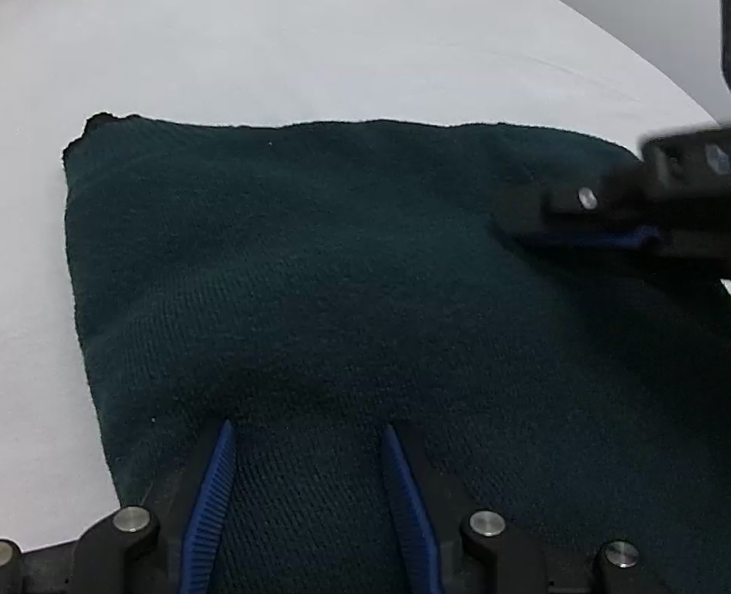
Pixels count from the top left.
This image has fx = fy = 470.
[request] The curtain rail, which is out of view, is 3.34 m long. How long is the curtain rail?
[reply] 3.34 m
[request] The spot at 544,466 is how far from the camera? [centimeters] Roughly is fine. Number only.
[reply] 14
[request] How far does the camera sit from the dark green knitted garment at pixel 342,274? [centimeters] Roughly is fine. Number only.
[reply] 15
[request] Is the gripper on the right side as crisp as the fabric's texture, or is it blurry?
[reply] It's somewhat blurry
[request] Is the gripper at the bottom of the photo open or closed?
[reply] Open
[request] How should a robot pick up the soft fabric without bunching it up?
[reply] Pinch it gently near an edge or corner and lift slowly while keeping it spread out.
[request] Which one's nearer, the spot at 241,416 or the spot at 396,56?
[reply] spot at 241,416
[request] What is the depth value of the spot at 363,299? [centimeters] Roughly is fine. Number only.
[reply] 15
